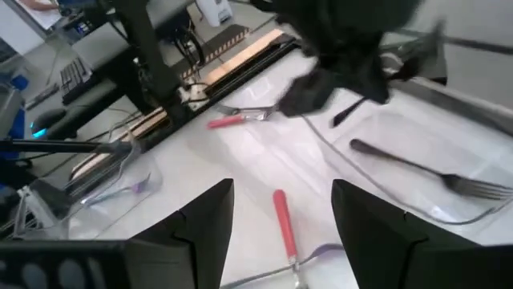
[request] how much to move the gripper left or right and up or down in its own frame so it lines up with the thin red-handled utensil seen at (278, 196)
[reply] right by 19 millimetres / down by 164 millimetres
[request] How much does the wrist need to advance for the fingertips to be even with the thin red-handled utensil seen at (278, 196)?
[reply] 262 millimetres
